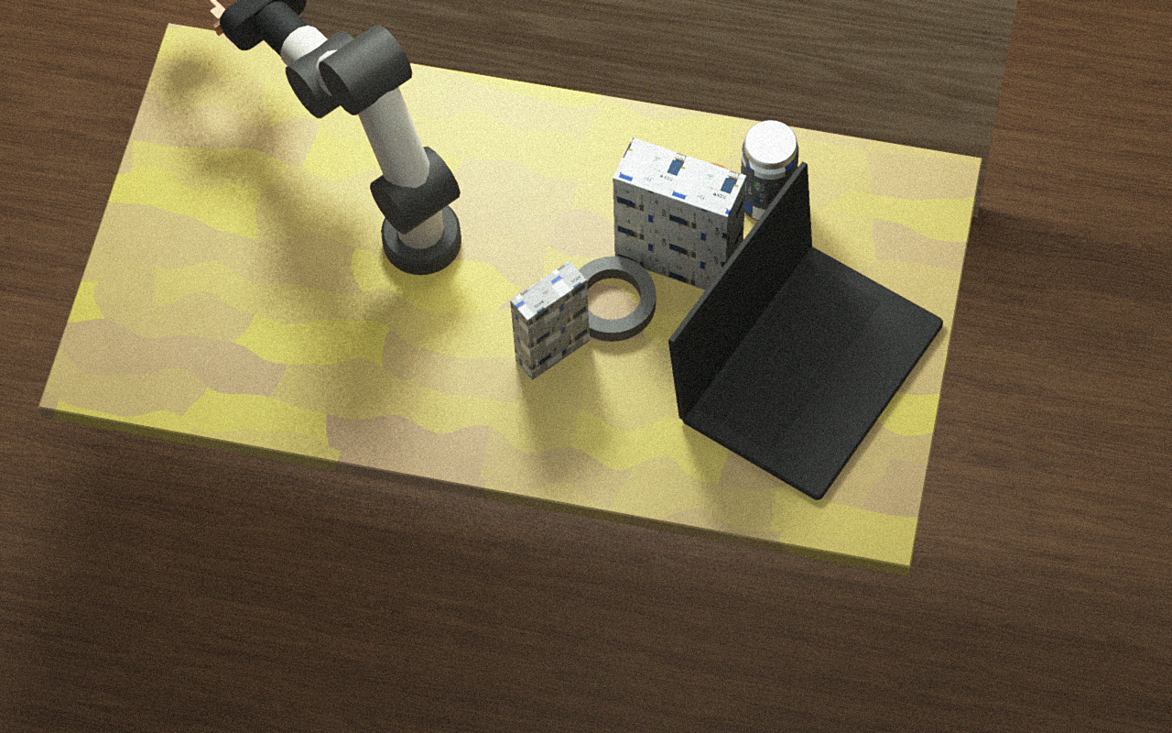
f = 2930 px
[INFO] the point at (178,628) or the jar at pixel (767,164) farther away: point at (178,628)
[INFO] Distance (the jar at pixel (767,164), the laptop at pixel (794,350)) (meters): 0.24
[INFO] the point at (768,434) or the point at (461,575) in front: point at (768,434)
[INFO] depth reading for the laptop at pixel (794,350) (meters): 3.80
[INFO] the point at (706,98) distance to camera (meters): 4.58
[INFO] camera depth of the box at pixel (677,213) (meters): 3.72
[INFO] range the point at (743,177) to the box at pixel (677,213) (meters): 0.10
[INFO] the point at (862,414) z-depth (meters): 3.75
